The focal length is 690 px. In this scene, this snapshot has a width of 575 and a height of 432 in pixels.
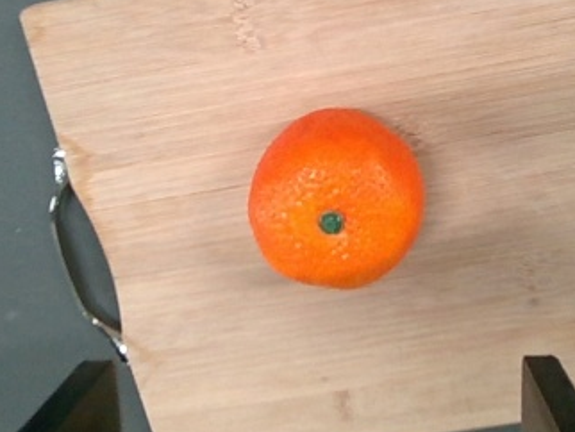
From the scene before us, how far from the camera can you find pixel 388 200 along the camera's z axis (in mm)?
254

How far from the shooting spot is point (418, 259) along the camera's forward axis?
0.317m

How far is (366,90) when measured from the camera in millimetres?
289

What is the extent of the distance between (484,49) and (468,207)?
0.235 ft

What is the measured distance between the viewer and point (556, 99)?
0.281 m

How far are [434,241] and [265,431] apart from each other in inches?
5.20

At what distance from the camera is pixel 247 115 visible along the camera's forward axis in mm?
299

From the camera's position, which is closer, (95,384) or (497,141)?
(95,384)

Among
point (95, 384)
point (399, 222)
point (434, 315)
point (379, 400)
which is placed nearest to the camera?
point (95, 384)

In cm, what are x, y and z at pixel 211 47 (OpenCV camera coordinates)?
(-3.1, -7.1, 28.9)

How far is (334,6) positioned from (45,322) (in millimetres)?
212

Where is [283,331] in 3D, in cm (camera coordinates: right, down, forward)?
(-0.1, 5.4, 33.9)

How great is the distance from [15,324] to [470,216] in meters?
0.229

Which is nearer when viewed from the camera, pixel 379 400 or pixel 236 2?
pixel 236 2

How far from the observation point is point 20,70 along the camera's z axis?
314 millimetres

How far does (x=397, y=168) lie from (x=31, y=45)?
0.533 feet

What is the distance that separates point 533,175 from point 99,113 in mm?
191

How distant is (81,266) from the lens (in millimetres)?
348

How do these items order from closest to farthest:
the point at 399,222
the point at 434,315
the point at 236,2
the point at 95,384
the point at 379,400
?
the point at 95,384
the point at 399,222
the point at 236,2
the point at 434,315
the point at 379,400

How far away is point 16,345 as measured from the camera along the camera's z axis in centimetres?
37.0

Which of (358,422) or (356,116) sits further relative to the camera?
(358,422)

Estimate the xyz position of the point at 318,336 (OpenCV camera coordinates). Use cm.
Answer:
(1.6, 5.7, 33.8)

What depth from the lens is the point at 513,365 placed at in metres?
0.334
